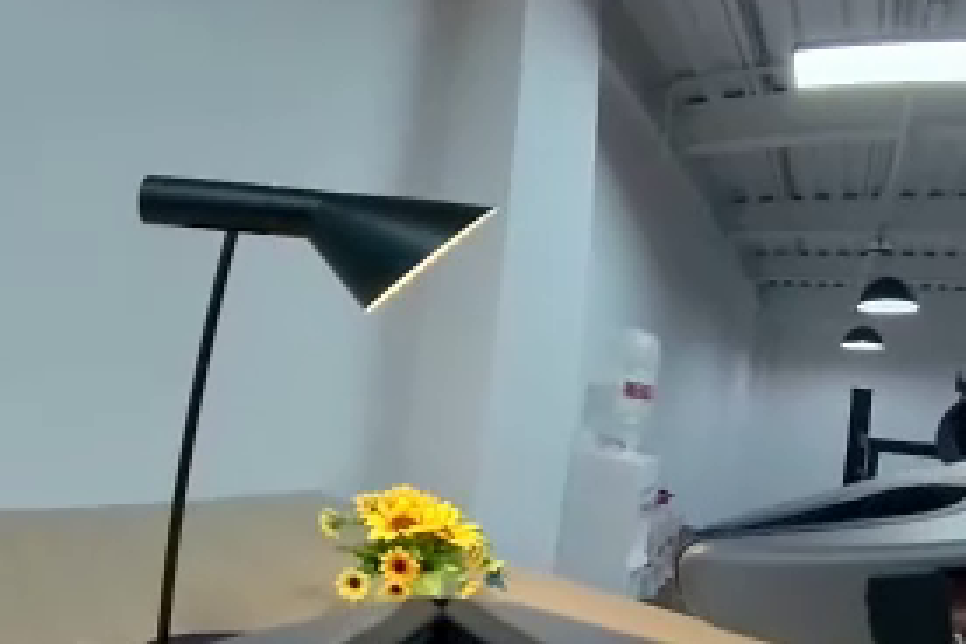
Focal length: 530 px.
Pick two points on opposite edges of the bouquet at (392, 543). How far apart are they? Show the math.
Physical size ≈ 15.9 cm
Edges: (342, 546), (485, 539)
Apparent size = √((485 − 342)² + (546 − 539)²) = 143 px
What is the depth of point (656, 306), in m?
3.158
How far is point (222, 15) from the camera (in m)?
0.931
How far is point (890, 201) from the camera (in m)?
3.704
